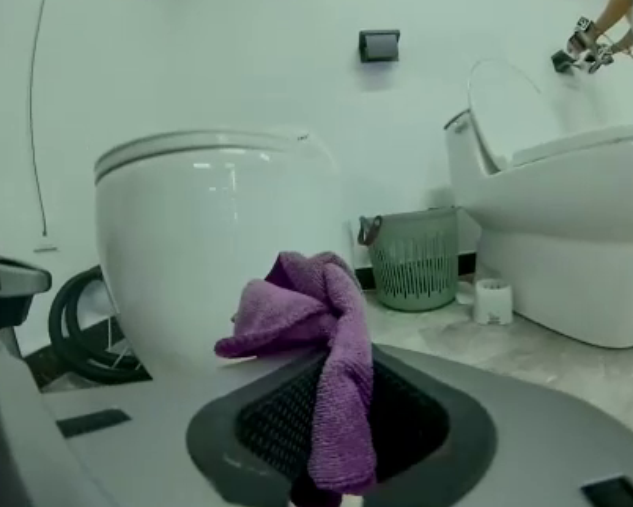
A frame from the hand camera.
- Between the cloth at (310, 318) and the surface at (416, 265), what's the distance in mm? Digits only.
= 647
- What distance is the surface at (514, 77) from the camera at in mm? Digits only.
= 515
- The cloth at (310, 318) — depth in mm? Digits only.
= 103
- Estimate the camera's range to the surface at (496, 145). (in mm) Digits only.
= 515
